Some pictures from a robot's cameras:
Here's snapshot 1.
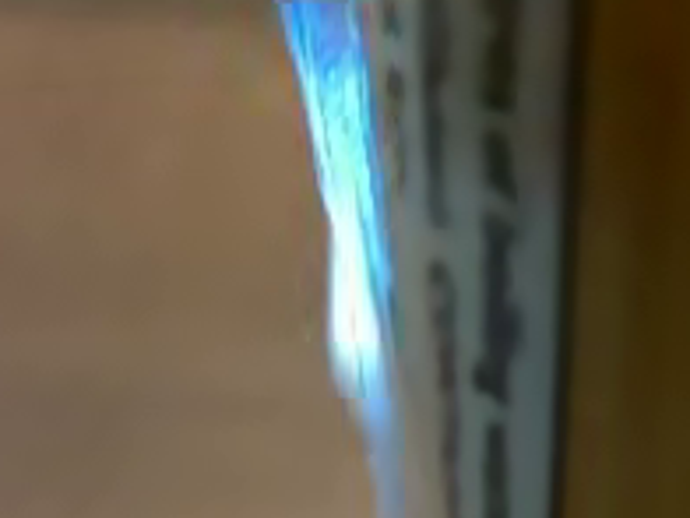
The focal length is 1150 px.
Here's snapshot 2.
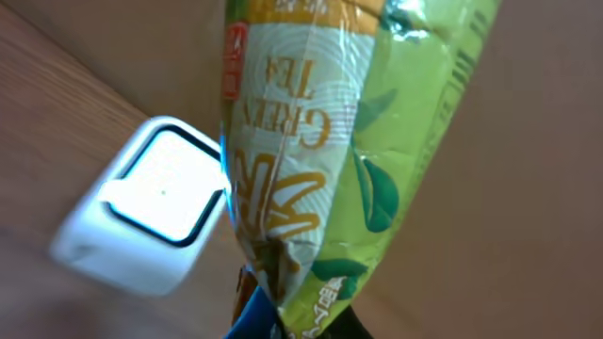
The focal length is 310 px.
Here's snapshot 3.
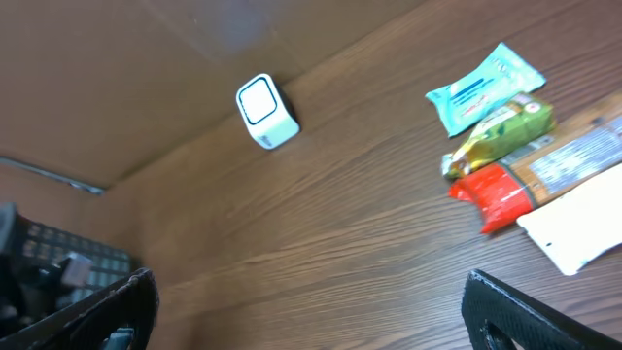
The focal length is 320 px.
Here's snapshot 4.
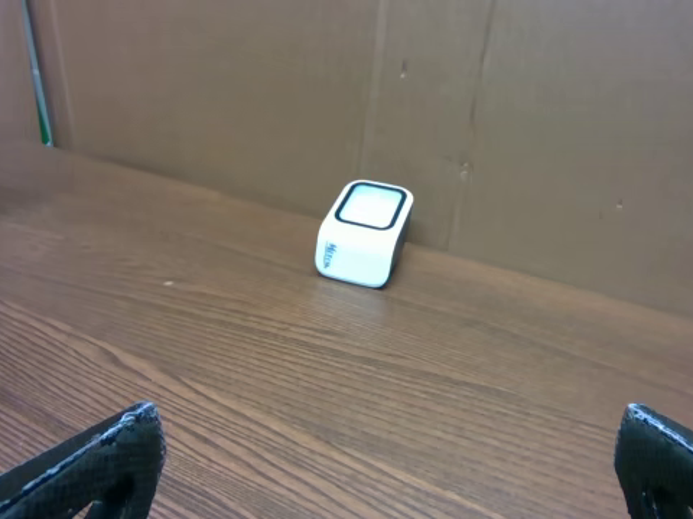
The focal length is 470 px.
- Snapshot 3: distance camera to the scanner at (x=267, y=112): 61.0 cm
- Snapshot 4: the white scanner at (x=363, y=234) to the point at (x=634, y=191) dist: 31.9 cm
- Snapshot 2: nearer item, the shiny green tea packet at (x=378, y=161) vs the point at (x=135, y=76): The shiny green tea packet at (x=378, y=161)
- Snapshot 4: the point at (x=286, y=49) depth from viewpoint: 66.7 cm
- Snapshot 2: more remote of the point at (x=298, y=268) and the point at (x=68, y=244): The point at (x=68, y=244)
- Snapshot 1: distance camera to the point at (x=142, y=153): 48.5 cm
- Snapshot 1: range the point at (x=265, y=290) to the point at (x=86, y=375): 7.2 cm
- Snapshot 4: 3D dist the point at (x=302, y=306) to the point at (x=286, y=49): 39.1 cm
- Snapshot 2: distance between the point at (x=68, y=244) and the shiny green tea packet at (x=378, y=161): 24.6 cm
